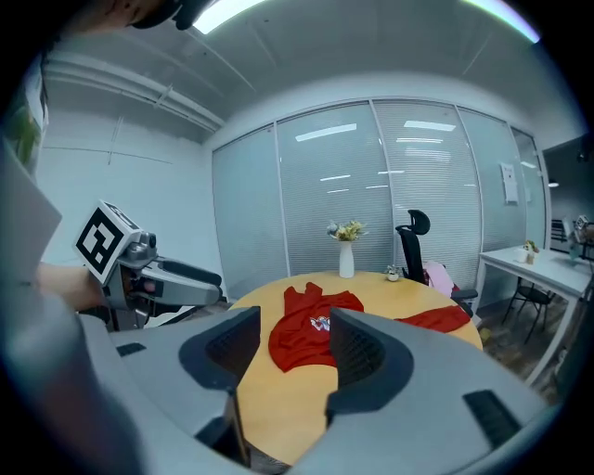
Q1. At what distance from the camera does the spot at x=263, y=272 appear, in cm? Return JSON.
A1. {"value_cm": 165.4}

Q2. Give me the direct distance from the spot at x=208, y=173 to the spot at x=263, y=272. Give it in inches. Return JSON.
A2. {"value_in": 64.1}

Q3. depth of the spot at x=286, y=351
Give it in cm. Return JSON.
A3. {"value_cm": 31.3}

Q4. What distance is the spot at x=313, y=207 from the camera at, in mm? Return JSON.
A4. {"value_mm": 1364}

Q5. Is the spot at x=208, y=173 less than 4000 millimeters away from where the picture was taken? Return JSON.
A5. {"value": true}

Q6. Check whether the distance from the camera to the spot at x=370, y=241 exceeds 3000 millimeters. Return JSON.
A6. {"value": false}

